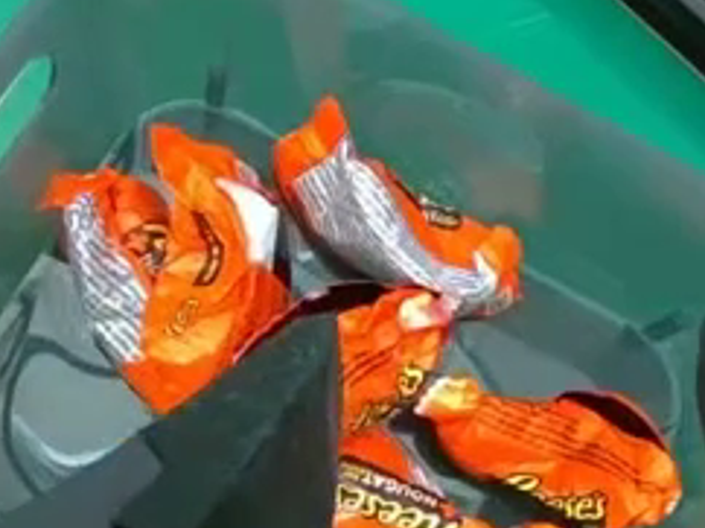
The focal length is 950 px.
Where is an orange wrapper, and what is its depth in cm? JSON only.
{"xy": [578, 450], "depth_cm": 23.6}
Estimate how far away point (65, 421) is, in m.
0.236
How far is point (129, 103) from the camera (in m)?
0.236
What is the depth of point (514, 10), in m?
0.308
